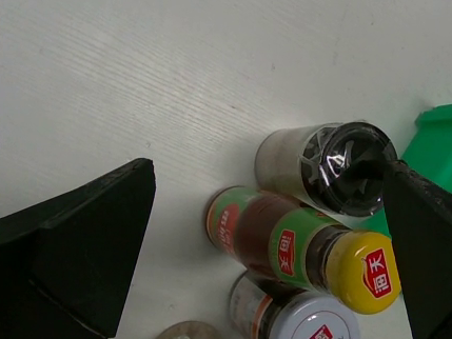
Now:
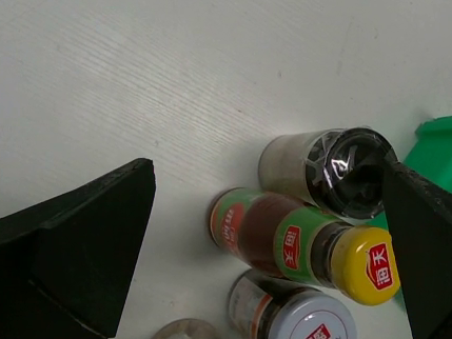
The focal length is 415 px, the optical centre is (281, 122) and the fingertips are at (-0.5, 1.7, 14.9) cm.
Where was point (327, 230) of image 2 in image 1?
[322, 234]
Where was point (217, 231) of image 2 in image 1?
[213, 232]
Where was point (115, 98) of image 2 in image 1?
[103, 100]
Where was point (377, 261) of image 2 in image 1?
[374, 268]
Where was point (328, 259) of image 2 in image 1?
[323, 266]
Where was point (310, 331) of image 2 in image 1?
[311, 332]
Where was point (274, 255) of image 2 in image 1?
[269, 260]
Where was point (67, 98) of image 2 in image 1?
[53, 102]
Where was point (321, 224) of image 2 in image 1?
[317, 228]
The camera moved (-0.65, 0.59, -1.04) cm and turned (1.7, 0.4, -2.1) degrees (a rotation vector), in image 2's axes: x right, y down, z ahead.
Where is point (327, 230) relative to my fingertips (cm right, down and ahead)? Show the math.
Same point in image 1: (322, 234)
Lens distortion: small
Without the rotation = (322, 234) rotated by (-1.7, -0.4, 2.1) degrees = (315, 249)
Parallax in y = 249 - 230 = 19 px
Pixels from centre = 249 - 122 = 127 px
Depth = (focal length * move down - pixels from centre * move ahead) / parallax = (415 * 0.59 - 127 * (-1.04)) / 19 = (244.85 - (-132.08)) / 19 = 376.93 / 19 = 19.8 cm
Right of the camera = (x - centre x) * depth / focal length = (327 - 281) * 19.8 / 415 = 2.2 cm
Down from the camera = (y - centre y) * depth / focal length = (230 - 122) * 19.8 / 415 = 5.2 cm
From the fingertips = (right, down, depth) - fingertips = (2.2, 5.2, 19.8) - (-0.5, 1.7, 14.9) = (2.7, 3.5, 4.9) cm
Would closing now pinch that exact spot? no
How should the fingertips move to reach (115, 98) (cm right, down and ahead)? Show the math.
Same point in image 1: (103, 100)
Lens distortion: small
Without the rotation = (103, 100) rotated by (-1.7, -0.4, 2.1) degrees = (101, 106)
Parallax in x = 101 - 115 = -14 px
Pixels from centre = 101 - 281 = -180 px
Depth = (focal length * move right - pixels from centre * move ahead) / parallax = (415 * (-0.65) - (-180) * (-1.04)) / (-14) = (-269.75 - 187.2) / (-14) = -456.95 / (-14) = 32.6 cm
Right of the camera = (x - centre x) * depth / focal length = (115 - 281) * 32.6 / 415 = -13.0 cm
Down from the camera = (y - centre y) * depth / focal length = (98 - 122) * 32.6 / 415 = -1.9 cm
From the fingertips = (right, down, depth) - fingertips = (-13.0, -1.9, 32.6) - (-0.5, 1.7, 14.9) = (-12.5, -3.6, 17.7) cm
Would closing now pinch that exact spot? no
